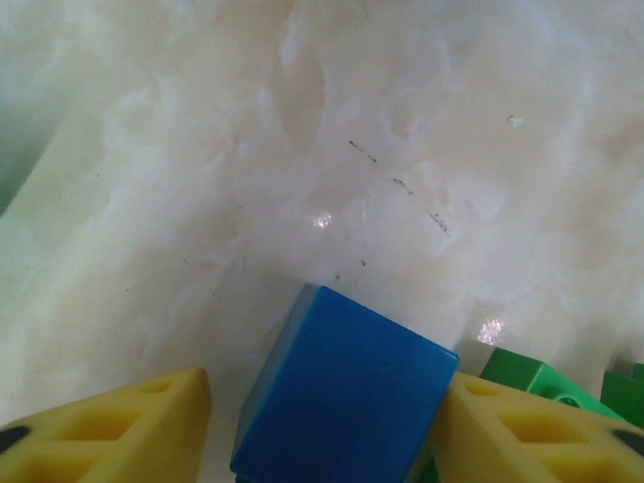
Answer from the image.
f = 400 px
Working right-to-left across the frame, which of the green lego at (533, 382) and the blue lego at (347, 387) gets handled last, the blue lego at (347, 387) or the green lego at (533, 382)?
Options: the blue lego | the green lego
the blue lego
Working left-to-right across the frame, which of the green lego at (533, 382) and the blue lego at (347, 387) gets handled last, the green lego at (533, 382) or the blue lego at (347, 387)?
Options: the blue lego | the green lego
the green lego
